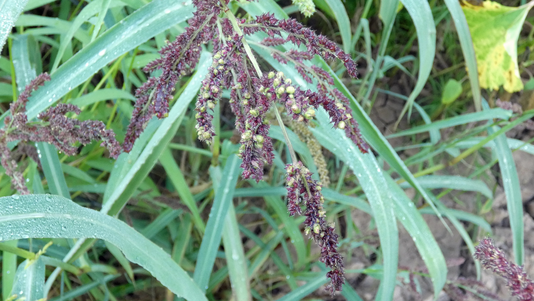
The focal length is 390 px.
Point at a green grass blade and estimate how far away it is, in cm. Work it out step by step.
Location: (151, 147)
Endpoints: (105, 211), (211, 60)
Apparent size = sqrt((211 - 105)**2 + (211 - 60)**2) = 184 px
Real size ~ 9.2 cm
Depth = focal length * real size / apparent size = 390 * 9.2 / 184 = 19.5 cm
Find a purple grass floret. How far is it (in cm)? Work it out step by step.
Location: (314, 220)
Endpoints: (293, 163), (340, 289)
Apparent size = sqrt((340 - 293)**2 + (289 - 163)**2) = 134 px
Real size ~ 4.4 cm
Depth = focal length * real size / apparent size = 390 * 4.4 / 134 = 12.8 cm
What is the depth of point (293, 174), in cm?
12.7
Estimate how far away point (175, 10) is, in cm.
19.5
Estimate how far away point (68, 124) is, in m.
0.170
